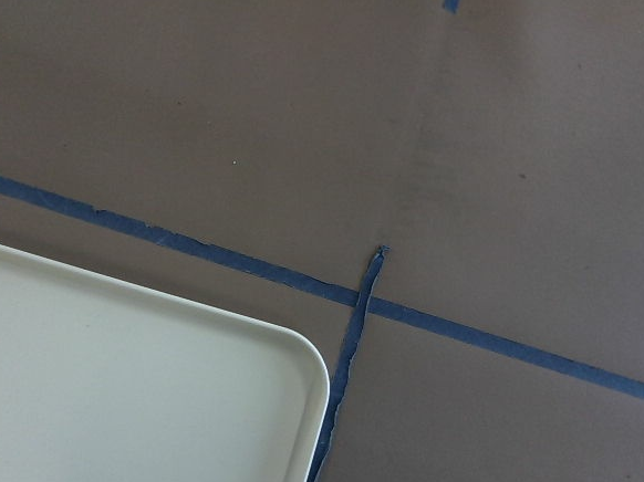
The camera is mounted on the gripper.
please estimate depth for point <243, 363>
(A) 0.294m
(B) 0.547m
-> (A)
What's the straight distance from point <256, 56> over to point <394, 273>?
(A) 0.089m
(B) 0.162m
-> (B)
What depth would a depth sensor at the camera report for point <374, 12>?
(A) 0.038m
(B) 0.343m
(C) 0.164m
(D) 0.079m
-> (B)
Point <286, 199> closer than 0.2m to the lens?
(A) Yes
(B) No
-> (B)
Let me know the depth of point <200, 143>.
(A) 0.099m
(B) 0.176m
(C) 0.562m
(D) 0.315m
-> (D)
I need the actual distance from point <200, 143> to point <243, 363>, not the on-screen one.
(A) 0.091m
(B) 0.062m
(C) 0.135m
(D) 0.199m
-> (C)
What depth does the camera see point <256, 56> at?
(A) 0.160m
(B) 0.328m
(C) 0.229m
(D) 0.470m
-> (B)
